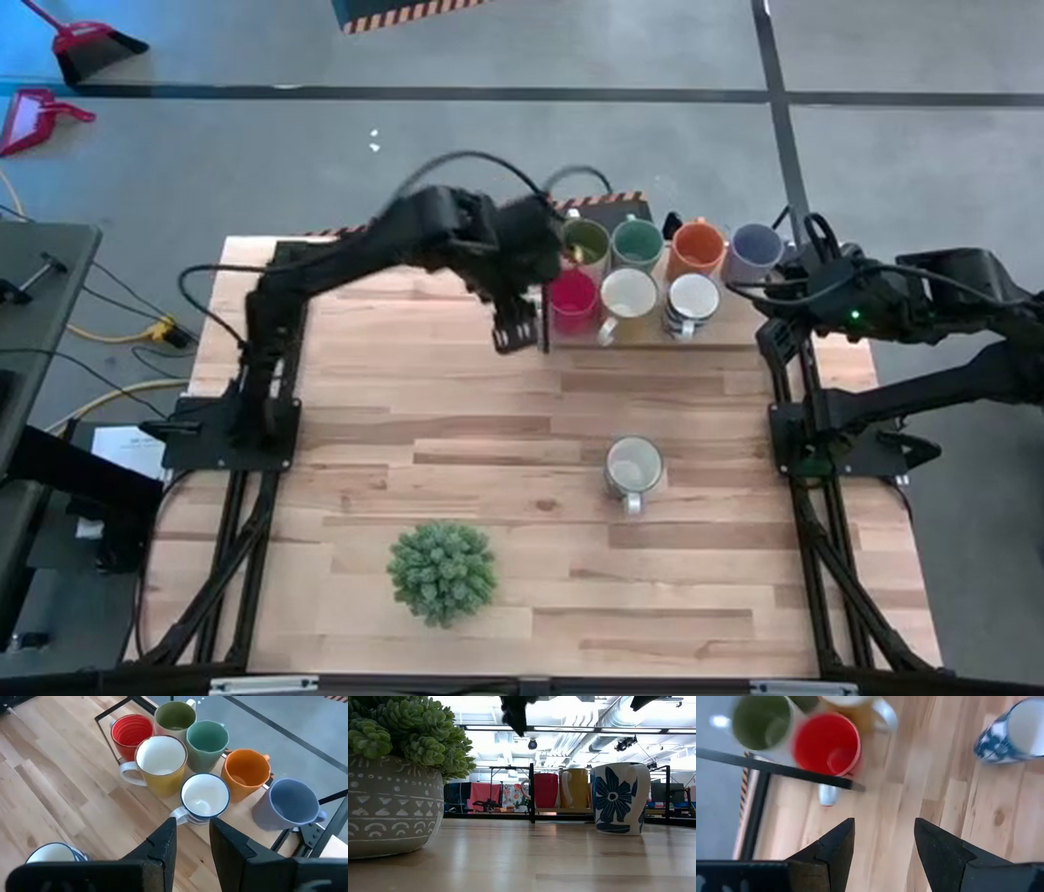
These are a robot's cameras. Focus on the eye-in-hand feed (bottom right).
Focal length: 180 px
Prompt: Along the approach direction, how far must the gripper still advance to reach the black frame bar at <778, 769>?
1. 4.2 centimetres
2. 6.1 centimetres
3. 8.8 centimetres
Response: 3.

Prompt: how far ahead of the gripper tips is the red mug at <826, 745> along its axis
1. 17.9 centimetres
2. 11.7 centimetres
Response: 1.

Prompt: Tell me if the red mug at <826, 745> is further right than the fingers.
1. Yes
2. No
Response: 2.

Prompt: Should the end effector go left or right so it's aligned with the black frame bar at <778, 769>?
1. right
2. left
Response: 2.

